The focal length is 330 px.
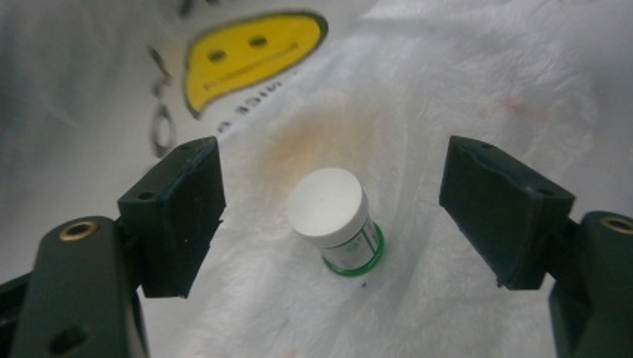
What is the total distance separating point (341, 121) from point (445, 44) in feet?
0.387

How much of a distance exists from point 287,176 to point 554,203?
0.199 metres

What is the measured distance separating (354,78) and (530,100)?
0.144 m

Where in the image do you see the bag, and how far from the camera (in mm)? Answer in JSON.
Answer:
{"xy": [463, 73], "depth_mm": 255}

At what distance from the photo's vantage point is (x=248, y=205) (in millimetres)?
254

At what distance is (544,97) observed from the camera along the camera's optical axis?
216 mm

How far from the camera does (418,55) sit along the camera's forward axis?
0.944 feet

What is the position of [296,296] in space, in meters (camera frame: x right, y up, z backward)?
(-0.013, -0.070, -0.196)

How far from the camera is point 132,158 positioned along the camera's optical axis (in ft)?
1.191

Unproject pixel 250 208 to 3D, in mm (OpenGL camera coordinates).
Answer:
(-52, -22, -252)

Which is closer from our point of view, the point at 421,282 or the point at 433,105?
the point at 421,282

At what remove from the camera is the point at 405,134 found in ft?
0.785

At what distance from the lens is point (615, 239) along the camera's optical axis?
0.223 ft

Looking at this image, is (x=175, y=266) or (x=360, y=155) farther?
(x=360, y=155)

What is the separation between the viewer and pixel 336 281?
0.631 feet

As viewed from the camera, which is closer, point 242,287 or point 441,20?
point 242,287

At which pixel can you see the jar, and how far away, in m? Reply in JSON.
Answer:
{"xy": [333, 217], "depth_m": 0.155}

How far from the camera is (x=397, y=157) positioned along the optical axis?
229mm

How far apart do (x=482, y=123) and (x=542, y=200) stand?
0.546 ft
